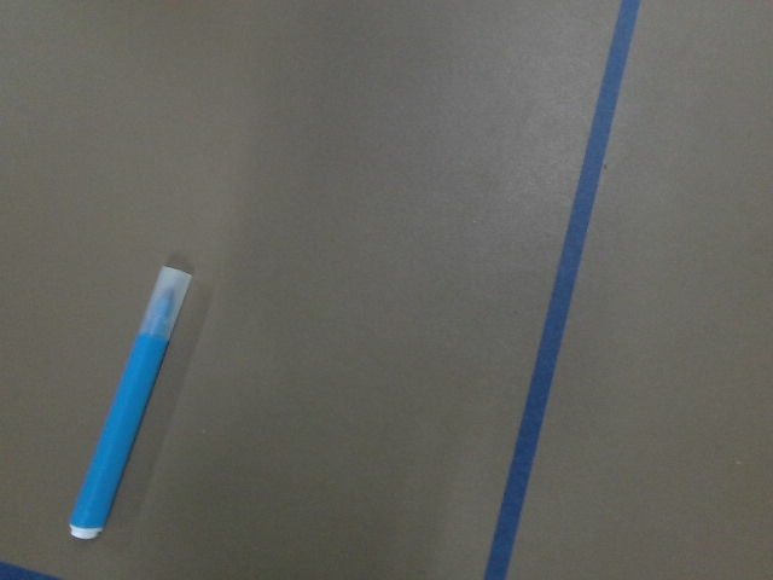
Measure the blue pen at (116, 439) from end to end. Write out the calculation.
Physical span ≈ 13.2 cm
Edge pixels: (82, 538), (176, 270)
Apparent span = √((176 - 82)² + (538 - 270)²) = 284 px
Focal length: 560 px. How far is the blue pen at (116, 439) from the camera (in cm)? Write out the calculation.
Distance = focal length × physical span / apparent span = 560 × 13.2 / 284 = 26.0 cm
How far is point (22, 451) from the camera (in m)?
0.28
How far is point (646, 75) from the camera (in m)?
0.30
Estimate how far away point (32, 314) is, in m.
0.29
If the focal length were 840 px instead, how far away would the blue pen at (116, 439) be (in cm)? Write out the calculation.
Distance = focal length × physical span / apparent span = 840 × 13.2 / 284 = 39.0 cm
